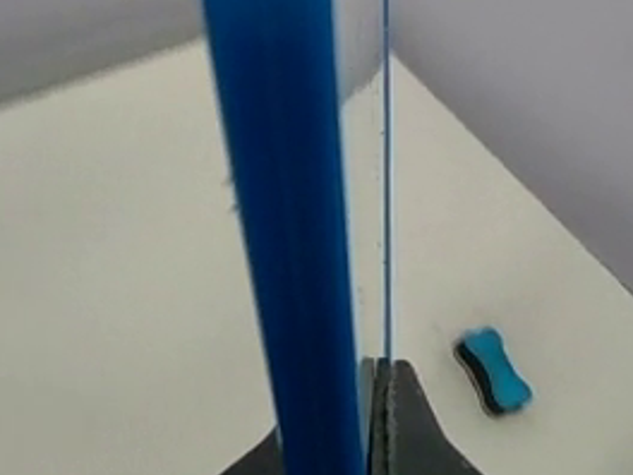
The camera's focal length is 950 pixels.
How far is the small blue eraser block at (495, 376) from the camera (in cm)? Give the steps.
True size ≈ 7.1 cm
Opposite edges: (471, 333), (514, 411)
Apparent size = √((514 - 471)² + (411 - 333)²) = 89 px
Depth = focal length × true size / apparent size = 950 × 7.1 / 89 = 75.8 cm
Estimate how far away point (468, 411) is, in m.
0.746
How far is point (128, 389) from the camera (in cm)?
62.0
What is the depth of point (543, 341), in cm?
83.5
